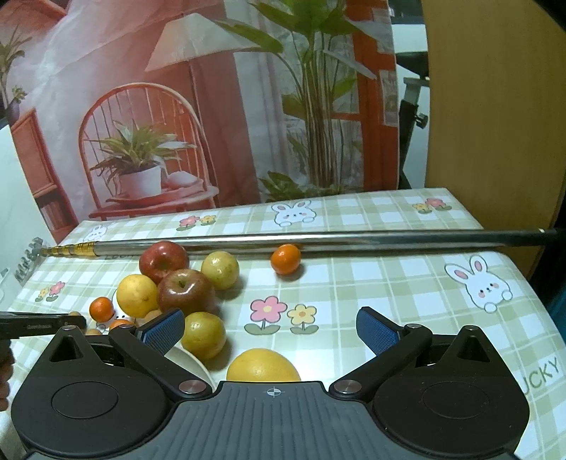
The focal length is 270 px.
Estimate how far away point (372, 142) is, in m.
0.62
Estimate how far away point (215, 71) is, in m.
0.53
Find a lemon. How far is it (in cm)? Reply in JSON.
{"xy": [256, 364], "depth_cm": 18.6}
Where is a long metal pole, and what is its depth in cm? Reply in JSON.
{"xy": [372, 240], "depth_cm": 33.2}
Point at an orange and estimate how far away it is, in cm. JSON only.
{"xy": [286, 259], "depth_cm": 32.4}
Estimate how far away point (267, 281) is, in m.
0.33
